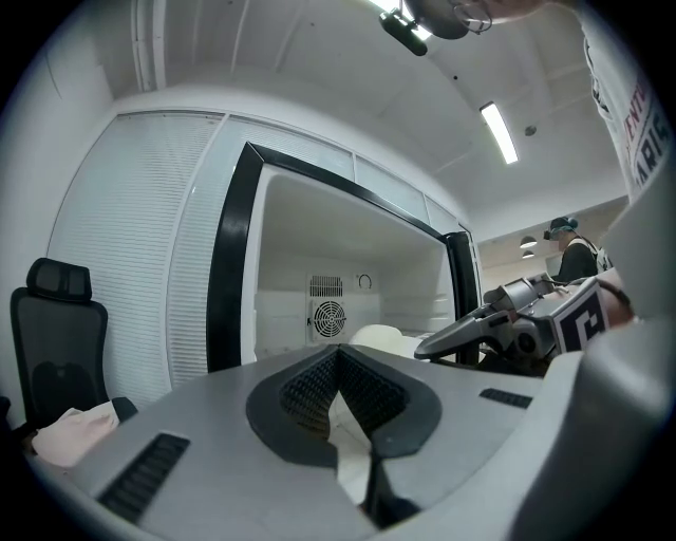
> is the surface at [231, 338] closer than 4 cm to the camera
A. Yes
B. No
B. No
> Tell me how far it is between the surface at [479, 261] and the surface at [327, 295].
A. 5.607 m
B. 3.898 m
B. 3.898 m
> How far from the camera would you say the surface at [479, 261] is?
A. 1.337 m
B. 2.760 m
B. 2.760 m
